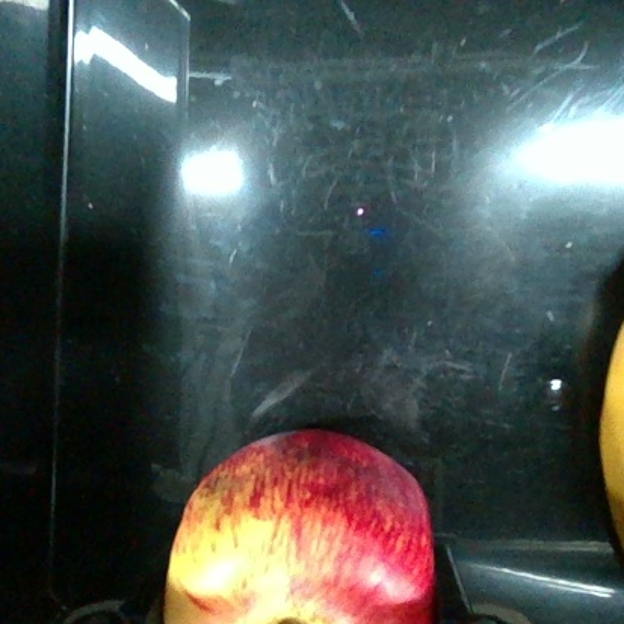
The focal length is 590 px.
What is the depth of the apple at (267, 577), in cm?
13.0
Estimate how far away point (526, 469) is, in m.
0.174
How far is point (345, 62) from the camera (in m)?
0.151
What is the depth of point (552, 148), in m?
0.151
